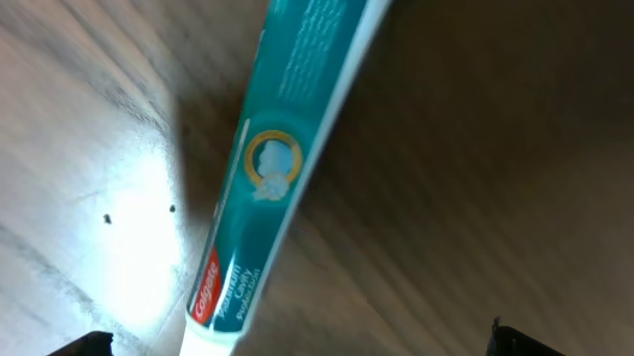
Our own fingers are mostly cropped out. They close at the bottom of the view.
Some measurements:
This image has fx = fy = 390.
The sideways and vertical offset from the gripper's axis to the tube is 0.7 cm right and 7.1 cm up.
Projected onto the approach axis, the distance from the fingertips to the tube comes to 3.2 cm.
